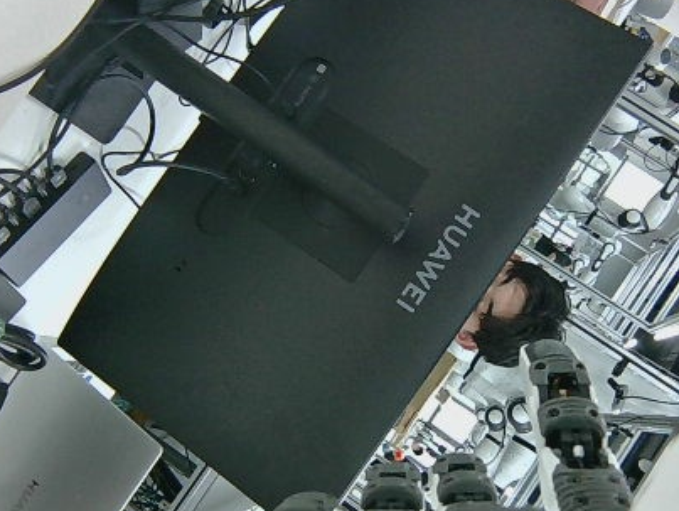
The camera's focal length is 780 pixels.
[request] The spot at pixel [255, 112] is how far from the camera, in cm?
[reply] Approx. 64.9 centimeters
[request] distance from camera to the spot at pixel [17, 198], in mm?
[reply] Approx. 765 millimeters
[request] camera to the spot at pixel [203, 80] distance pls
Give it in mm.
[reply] Approx. 660 millimeters
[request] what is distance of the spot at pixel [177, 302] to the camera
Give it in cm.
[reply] Approx. 73.7 centimeters
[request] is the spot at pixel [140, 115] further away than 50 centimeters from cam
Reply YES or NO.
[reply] YES
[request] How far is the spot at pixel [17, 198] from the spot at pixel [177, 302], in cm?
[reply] Approx. 18.0 centimeters
